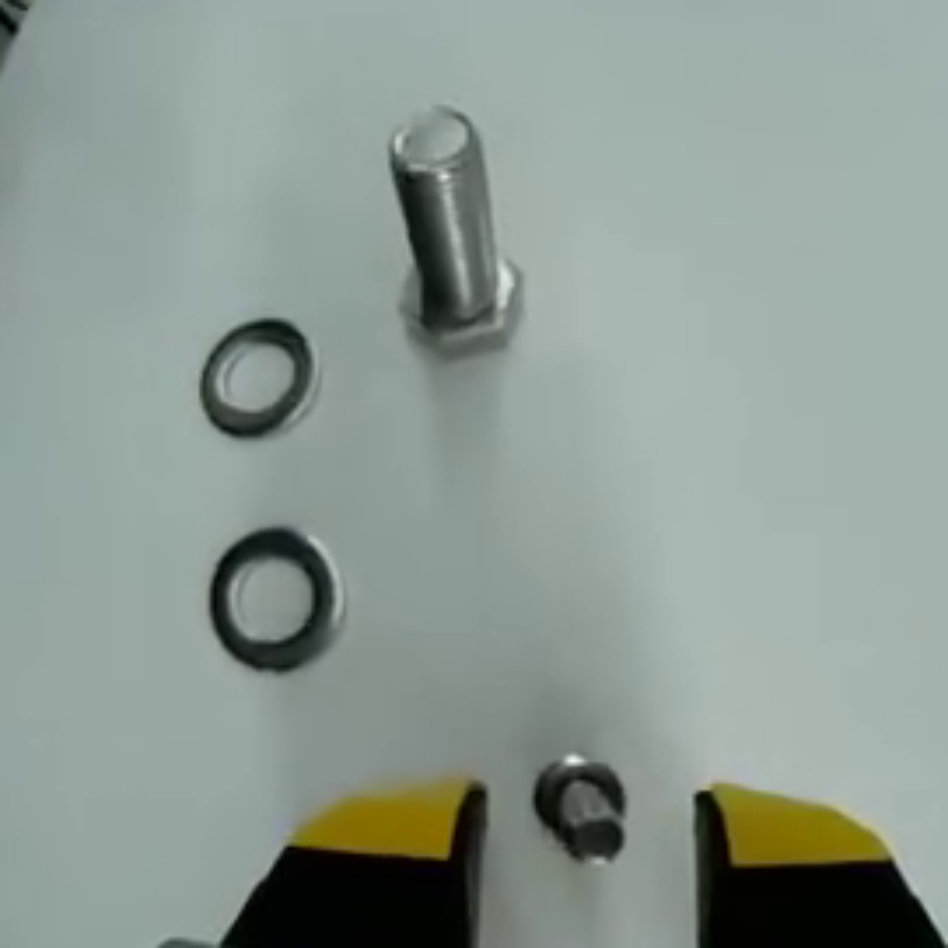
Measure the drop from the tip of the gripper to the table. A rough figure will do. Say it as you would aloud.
thirty-eight millimetres
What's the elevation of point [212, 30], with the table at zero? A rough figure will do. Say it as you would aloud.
zero millimetres
